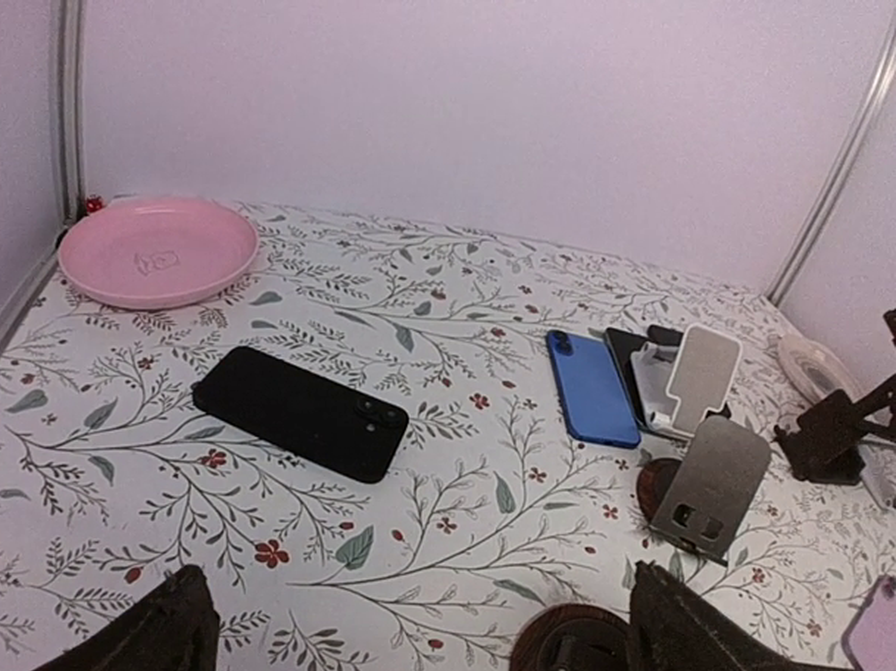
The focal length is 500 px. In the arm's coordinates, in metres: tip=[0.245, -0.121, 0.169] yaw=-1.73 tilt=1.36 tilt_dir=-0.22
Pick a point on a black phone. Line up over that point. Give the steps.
Black phone: pixel (345, 430)
Where the gripper would land: below the image
Gap right in the image ≈ -0.012 m
Gap up in the image ≈ 0.187 m
Image right, in the arm's axes = (cos(yaw), sin(yaw)) = (cos(-1.73), sin(-1.73)) = (-0.159, -0.987)
Image up, in the arm's axes = (-sin(yaw), cos(yaw)) = (0.987, -0.159)
Move = gap right × image right + gap up × image up = -0.012 × (-0.159, -0.987) + 0.187 × (0.987, -0.159) = (0.186, -0.018) m
Target = tip + move = (0.245, -0.121) + (0.186, -0.018) = (0.431, -0.139) m
Distance to move = √(0.186² + (-0.018)²) = 0.187 m
Lined up before moving (within 0.02 m)? 0.187 ≥ 0.02, so no
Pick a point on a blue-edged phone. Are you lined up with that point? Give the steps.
Blue-edged phone: pixel (596, 408)
Where the gripper would land: below the image
Gap right in the image ≈ 0.199 m
Gap up in the image ≈ 0.254 m
Image right, in the arm's axes = (cos(yaw), sin(yaw)) = (cos(-1.73), sin(-1.73)) = (-0.159, -0.987)
Image up, in the arm's axes = (-sin(yaw), cos(yaw)) = (0.987, -0.159)
Move = gap right × image right + gap up × image up = 0.199 × (-0.159, -0.987) + 0.254 × (0.987, -0.159) = (0.219, -0.237) m
Target = tip + move = (0.245, -0.121) + (0.219, -0.237) = (0.464, -0.358) m
Distance to move = √(0.219² + (-0.237)²) = 0.323 m
Lined up (within 0.02 m)? 0.323 ≥ 0.02, so no
